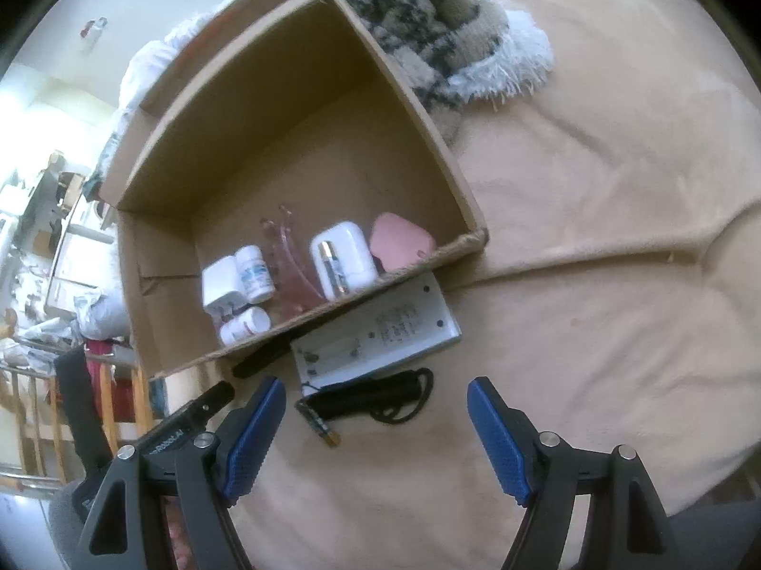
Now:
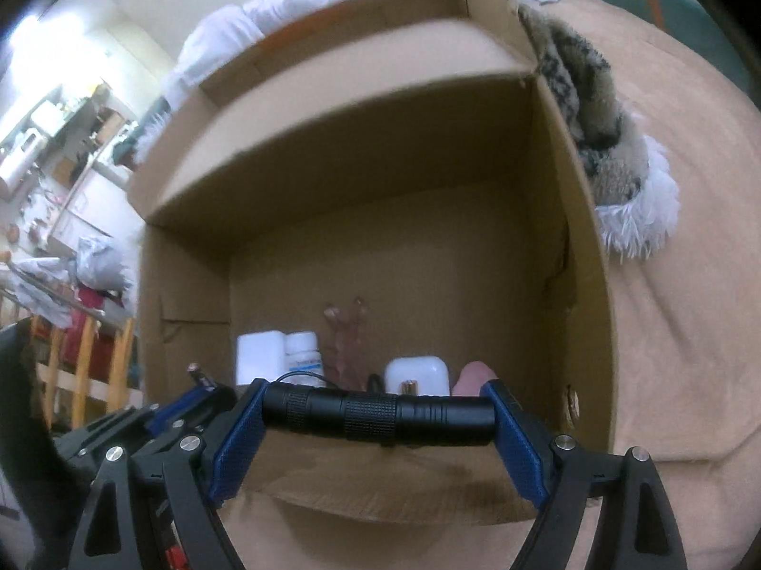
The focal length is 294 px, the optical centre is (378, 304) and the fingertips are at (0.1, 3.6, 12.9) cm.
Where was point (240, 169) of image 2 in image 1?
[174, 143]
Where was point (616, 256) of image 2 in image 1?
[497, 99]
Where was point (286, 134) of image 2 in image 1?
[190, 105]
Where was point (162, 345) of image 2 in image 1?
[142, 297]
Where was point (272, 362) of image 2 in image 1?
[229, 280]
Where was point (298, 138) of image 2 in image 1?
[199, 104]
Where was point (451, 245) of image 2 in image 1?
[343, 138]
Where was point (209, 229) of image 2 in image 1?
[167, 203]
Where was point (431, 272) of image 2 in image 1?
[332, 163]
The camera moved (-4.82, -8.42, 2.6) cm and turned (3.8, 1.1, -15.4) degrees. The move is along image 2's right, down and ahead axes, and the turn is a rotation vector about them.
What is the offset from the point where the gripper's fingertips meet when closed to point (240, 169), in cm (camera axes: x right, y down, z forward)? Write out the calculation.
In image 1: (174, 143)
Lens distortion: too large to triangulate
Estimated depth ~ 14.4 cm
Right of the camera ~ -8.1 cm
Down from the camera ~ -7.8 cm
From the fingertips = (right, down, depth) - fingertips = (-8.1, -7.8, 14.4) - (0.1, 3.6, 12.9) = (-8.2, -11.4, 1.5) cm
Would the fingertips close on that exact spot? no
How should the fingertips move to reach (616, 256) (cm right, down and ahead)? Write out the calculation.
In image 1: (497, 99)
Lens distortion: too large to triangulate
Estimated depth ~ 16.5 cm
Right of the camera ~ 17.9 cm
Down from the camera ~ -3.6 cm
From the fingertips = (right, down, depth) - fingertips = (17.9, -3.6, 16.5) - (0.1, 3.6, 12.9) = (17.8, -7.2, 3.6) cm
Would the fingertips close on that exact spot? no
